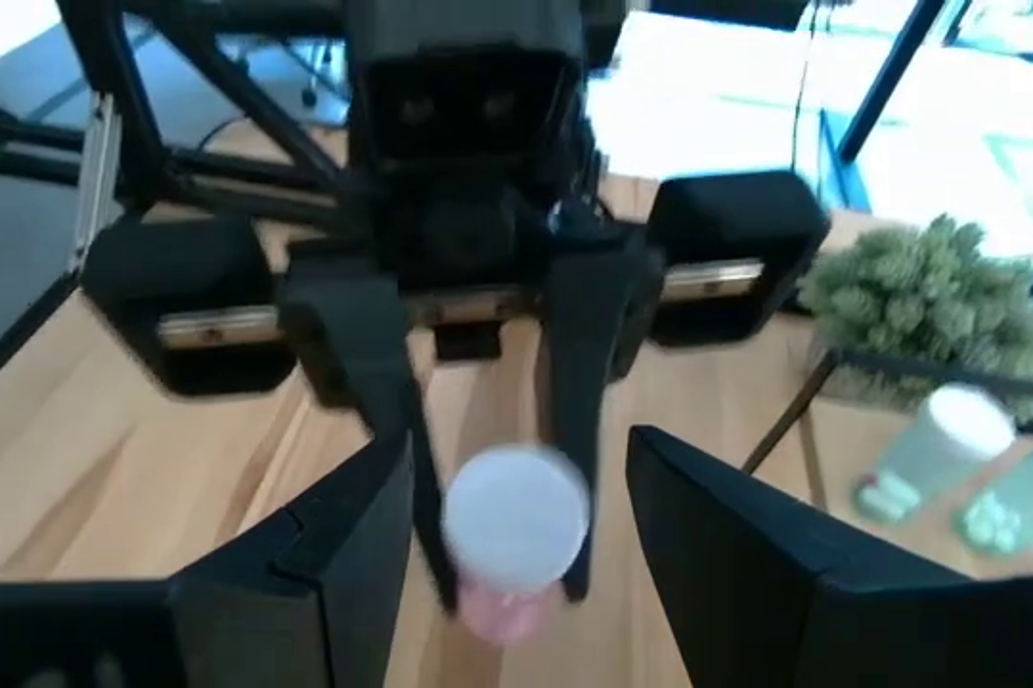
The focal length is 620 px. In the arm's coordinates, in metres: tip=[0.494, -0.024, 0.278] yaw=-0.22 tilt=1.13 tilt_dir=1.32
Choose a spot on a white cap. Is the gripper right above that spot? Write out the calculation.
White cap: at (517, 507)
Spot straight below the gripper: (525, 475)
Error right in the picture ≈ -0.003 m
Error up in the picture ≈ -0.007 m
Picture right, in the arm's axes = (cos(yaw), sin(yaw)) = (cos(-0.22), sin(-0.22)) = (0.976, -0.218)
Picture up, in the arm's axes = (-sin(yaw), cos(yaw)) = (0.218, 0.976)
Move = error right * picture right + error up * picture up = -0.003 * (0.976, -0.218) + (-0.007) * (0.218, 0.976) = (-0.004, -0.006) m
Target = tip + move = (0.494, -0.024) + (-0.004, -0.006) = (0.490, -0.030) m
Length of the move = sqrt((-0.004)^2 + (-0.006)^2) = 0.007 m
Lined up (within 0.02 m)? 0.007 < 0.02, so yes
